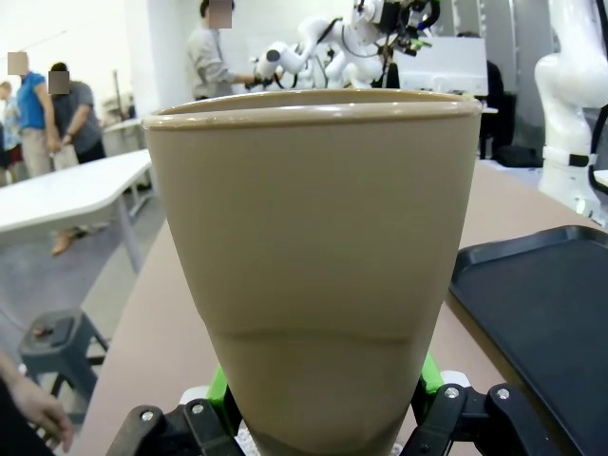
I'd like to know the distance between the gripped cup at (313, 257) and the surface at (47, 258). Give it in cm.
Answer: 315.4 cm
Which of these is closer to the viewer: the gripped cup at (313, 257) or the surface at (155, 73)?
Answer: the gripped cup at (313, 257)
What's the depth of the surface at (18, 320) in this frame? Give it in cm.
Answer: 162.0 cm
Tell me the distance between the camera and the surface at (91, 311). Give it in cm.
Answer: 172.4 cm
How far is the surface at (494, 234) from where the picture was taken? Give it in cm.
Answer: 36.4 cm
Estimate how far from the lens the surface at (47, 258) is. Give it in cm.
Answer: 235.7 cm
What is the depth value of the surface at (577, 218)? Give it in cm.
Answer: 37.6 cm
